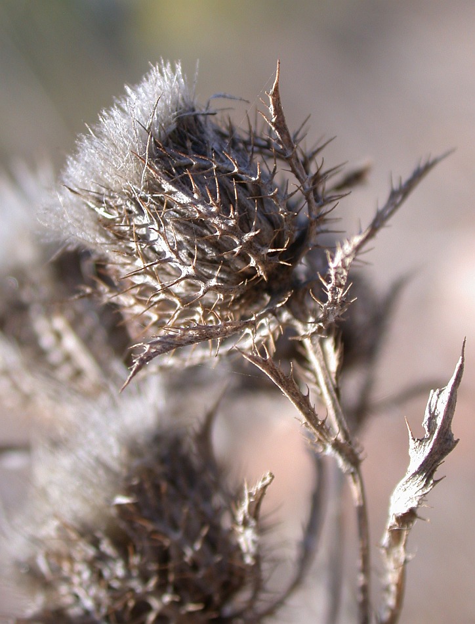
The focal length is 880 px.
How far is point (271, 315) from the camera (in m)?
0.077
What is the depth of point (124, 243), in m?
0.077
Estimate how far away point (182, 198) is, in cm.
7.3
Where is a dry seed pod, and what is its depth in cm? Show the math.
Location: (176, 209)
Edges: (113, 107), (245, 316)
Size in the image = √((245 − 113)² + (316 − 107)²) = 247 px
Real size ≈ 2.1 cm
Distance from the camera = focal length × real size ÷ size in the image = 880 × 2.1 ÷ 247 = 7.5 cm
